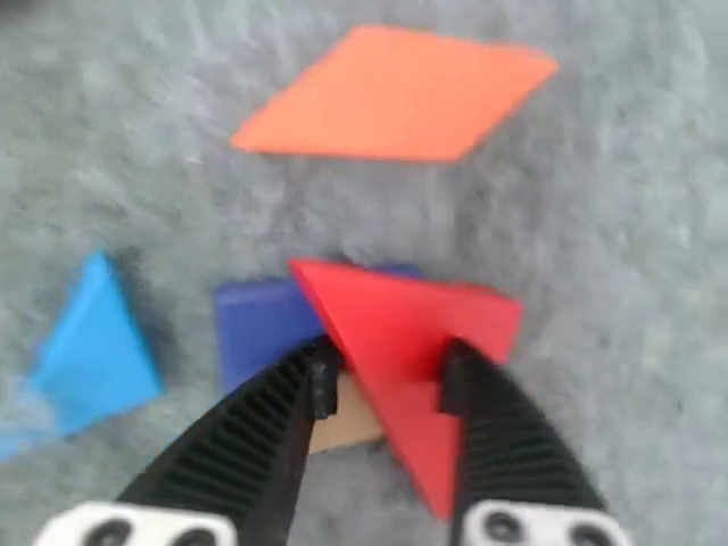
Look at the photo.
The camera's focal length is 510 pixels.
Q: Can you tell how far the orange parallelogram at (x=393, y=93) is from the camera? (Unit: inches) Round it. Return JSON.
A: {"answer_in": 4}
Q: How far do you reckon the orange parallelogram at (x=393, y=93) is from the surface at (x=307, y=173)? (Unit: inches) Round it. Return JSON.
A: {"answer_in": 1}
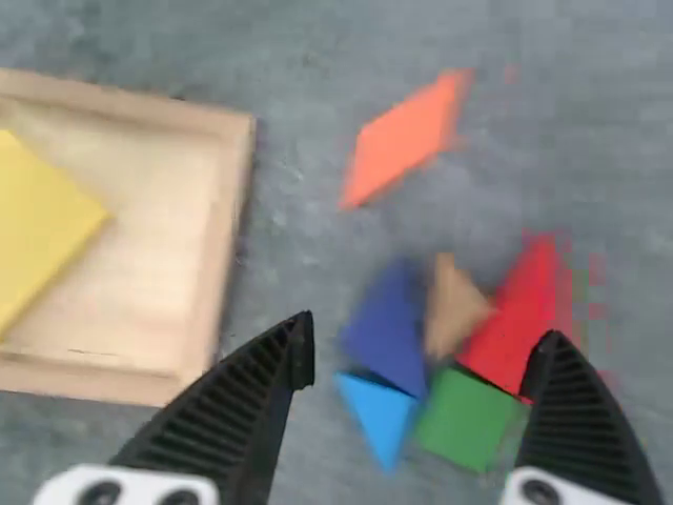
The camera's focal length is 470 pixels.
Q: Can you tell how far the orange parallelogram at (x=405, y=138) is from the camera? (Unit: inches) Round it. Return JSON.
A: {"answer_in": 8}
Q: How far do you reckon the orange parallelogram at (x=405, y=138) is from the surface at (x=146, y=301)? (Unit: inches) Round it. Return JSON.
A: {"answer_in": 5}
